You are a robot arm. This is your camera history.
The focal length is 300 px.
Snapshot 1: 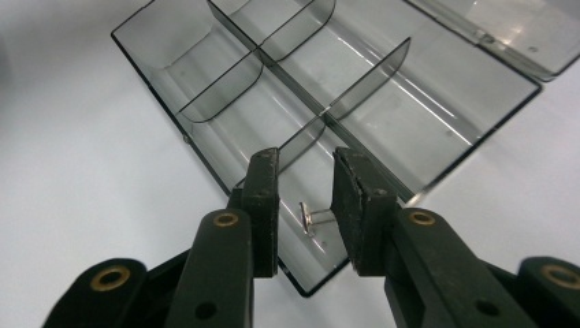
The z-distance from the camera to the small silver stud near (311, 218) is 16.0 cm.
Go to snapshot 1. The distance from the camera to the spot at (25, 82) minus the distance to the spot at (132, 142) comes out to 4.2 cm.
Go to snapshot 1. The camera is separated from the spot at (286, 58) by 19.4 cm.
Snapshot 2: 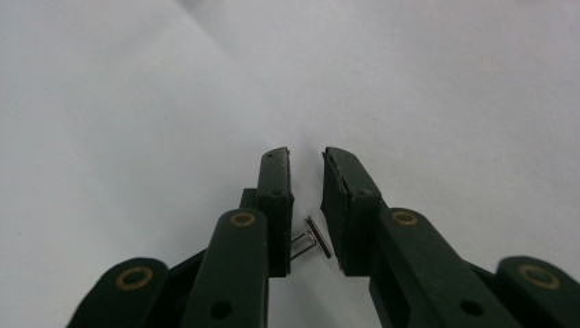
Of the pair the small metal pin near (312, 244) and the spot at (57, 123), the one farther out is the spot at (57, 123).
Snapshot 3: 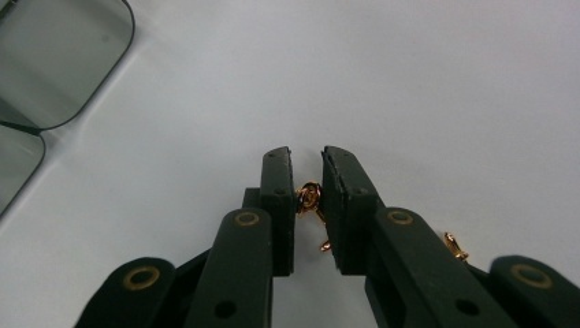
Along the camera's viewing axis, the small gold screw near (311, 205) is 9.6 cm out.
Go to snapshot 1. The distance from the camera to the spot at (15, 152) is 22.5 cm.
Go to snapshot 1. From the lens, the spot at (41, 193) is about 20.8 cm away.
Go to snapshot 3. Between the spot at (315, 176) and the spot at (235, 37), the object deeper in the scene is the spot at (235, 37).
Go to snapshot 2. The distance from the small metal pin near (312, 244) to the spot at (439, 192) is 5.2 cm.
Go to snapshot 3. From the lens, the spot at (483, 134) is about 11.1 cm away.
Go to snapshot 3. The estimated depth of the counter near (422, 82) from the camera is 11.7 cm.
